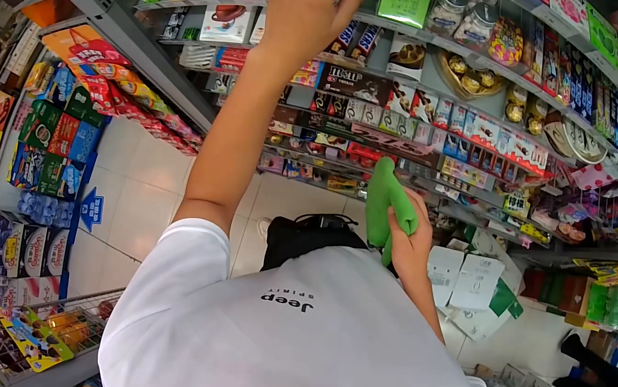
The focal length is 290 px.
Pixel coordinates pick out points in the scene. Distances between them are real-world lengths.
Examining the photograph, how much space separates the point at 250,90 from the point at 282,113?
19.60 inches

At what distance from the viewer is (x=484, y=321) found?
1.270 metres

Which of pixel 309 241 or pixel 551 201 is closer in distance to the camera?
pixel 309 241

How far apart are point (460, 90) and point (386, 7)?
0.648 feet

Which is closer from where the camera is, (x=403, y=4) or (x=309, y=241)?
(x=403, y=4)

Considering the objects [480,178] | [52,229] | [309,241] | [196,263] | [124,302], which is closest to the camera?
[124,302]

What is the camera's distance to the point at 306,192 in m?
1.570

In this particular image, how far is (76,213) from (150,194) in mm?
701

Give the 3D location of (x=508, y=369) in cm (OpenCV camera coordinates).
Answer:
(131.6, 109.8, 124.1)

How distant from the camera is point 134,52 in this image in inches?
18.16

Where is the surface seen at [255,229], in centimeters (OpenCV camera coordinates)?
(-29.7, 19.8, 155.6)

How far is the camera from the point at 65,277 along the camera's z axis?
1.481 m

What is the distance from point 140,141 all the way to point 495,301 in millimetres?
2456

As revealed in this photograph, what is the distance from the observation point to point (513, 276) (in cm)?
128.4

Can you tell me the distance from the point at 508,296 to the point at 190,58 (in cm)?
181.9

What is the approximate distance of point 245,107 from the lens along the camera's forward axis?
0.985 ft

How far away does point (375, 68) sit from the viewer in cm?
43.7

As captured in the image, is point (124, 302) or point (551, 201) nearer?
point (124, 302)

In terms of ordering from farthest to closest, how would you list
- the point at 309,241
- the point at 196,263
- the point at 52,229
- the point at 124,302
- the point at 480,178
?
the point at 52,229, the point at 480,178, the point at 309,241, the point at 196,263, the point at 124,302

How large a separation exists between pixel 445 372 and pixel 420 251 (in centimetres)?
19.0

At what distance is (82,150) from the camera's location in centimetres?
151.7

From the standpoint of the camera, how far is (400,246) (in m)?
0.386

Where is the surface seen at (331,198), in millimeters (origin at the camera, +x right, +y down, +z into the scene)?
(119, 26, 1531)
